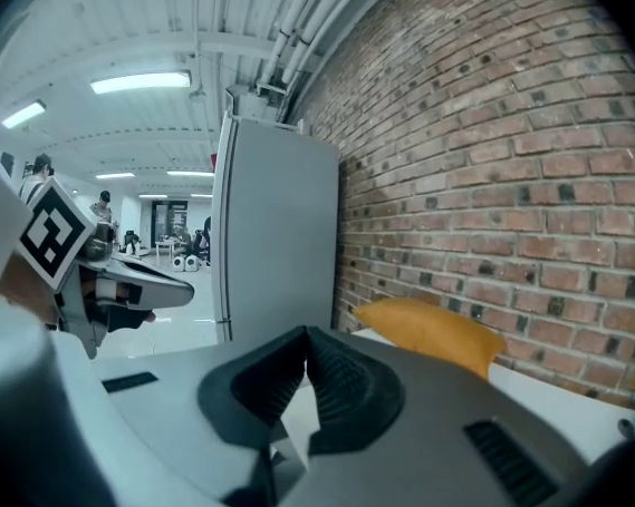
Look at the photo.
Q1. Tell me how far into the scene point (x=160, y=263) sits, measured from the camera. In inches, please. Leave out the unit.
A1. 145.6

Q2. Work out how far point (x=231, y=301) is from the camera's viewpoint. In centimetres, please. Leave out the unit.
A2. 61.1

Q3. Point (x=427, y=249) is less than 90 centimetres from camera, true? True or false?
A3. true

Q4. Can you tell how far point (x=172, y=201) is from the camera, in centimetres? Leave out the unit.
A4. 381.7

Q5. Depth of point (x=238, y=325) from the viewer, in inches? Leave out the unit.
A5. 25.0

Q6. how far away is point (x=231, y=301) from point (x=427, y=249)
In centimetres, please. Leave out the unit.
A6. 72.9

